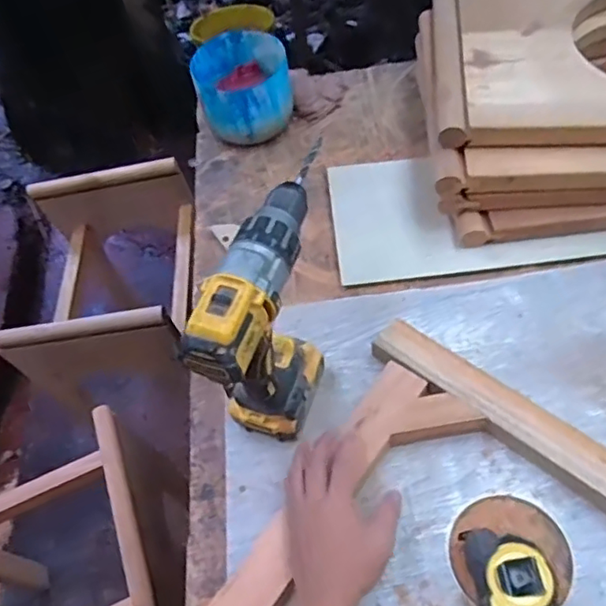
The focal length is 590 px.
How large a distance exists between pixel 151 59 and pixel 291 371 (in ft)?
6.271

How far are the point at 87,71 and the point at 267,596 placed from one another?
1.957 m

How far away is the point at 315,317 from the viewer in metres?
0.808

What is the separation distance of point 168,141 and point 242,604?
6.963ft

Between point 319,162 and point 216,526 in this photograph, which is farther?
point 319,162

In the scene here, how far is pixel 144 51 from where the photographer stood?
2176 mm

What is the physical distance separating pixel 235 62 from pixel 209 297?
0.676 metres

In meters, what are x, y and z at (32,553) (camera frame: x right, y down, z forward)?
(-0.719, 0.666, 1.577)

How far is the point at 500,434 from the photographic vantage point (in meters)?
0.652

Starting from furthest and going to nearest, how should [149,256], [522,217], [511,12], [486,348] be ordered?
1. [149,256]
2. [511,12]
3. [522,217]
4. [486,348]

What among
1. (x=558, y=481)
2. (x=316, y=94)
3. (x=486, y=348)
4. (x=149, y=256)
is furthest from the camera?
(x=149, y=256)

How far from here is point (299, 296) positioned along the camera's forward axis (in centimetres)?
82.8

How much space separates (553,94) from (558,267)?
233 millimetres

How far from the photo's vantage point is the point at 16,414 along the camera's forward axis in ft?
6.612

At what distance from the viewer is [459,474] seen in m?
0.651

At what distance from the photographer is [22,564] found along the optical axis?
1496mm

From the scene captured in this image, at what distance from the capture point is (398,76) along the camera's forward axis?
1.100 m

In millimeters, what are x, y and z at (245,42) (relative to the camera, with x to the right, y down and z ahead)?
(-99, -447, 1017)

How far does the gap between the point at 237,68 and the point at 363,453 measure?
28.61 inches

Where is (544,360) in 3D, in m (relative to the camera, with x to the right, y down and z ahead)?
(0.291, 0.069, 0.715)

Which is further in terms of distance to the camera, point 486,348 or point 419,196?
point 419,196

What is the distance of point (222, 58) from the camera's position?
3.375 feet

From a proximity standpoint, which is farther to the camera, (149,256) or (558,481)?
(149,256)
